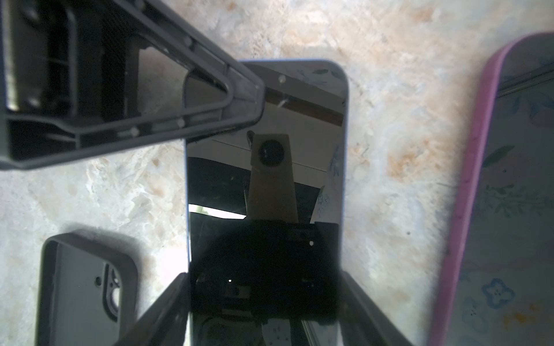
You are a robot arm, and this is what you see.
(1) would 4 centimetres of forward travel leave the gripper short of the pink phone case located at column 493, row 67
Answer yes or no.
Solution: No.
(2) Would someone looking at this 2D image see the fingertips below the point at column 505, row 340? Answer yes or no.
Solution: No.
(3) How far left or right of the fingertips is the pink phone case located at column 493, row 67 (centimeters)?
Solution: Right by 9.1 centimetres.
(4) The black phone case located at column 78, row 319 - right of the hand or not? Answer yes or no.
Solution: No.
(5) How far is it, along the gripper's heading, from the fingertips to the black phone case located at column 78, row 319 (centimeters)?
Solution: 1.9 centimetres.
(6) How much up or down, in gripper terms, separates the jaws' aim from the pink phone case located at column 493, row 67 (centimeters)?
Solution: Up by 8.8 centimetres.
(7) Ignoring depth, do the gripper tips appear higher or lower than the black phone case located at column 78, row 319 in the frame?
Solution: Higher.
